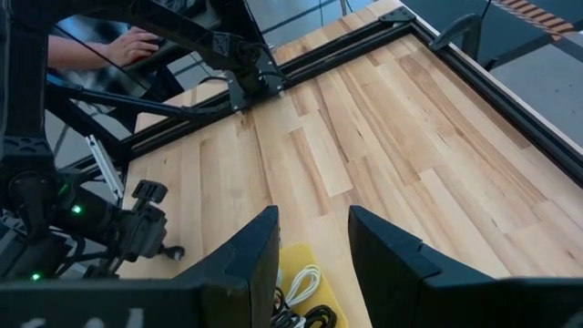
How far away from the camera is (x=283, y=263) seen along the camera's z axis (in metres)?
0.430

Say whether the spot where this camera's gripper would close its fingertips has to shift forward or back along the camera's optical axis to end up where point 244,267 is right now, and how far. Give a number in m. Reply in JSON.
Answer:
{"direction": "back", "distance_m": 0.048}

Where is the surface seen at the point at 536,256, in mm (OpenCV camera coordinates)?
(287, 104, 335)

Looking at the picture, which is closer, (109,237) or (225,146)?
(109,237)

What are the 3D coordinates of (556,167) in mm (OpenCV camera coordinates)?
(354, 1, 384)

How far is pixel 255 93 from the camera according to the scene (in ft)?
2.187

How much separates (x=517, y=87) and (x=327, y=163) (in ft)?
4.974

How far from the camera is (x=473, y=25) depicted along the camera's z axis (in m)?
0.545

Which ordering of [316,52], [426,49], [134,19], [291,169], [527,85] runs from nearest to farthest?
[134,19] → [291,169] → [426,49] → [316,52] → [527,85]

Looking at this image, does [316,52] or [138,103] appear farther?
[316,52]

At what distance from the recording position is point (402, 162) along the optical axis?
0.465 metres

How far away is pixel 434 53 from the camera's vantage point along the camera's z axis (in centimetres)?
57.7

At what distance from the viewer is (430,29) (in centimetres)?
59.9

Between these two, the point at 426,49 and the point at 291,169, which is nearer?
the point at 291,169

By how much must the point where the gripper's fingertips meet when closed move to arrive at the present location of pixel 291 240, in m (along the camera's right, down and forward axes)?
(-0.006, 0.096, 0.342)

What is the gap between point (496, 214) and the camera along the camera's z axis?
37.5 cm

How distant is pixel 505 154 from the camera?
41.7cm

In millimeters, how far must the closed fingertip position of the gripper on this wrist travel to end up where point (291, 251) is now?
346

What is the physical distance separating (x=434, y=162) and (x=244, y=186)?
12.75 inches

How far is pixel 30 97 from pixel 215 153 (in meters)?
0.337

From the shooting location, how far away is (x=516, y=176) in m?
0.395

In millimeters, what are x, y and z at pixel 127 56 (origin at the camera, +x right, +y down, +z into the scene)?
(-478, -326, 870)

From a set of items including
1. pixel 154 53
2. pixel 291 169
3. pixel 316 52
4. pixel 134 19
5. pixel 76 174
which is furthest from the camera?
pixel 154 53

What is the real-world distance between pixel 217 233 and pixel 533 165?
1.585ft

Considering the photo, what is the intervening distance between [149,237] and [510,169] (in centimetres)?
51.4

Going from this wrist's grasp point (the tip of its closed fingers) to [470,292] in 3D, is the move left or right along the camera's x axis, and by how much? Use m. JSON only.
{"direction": "right", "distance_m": 0.018}

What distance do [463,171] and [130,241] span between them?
482mm
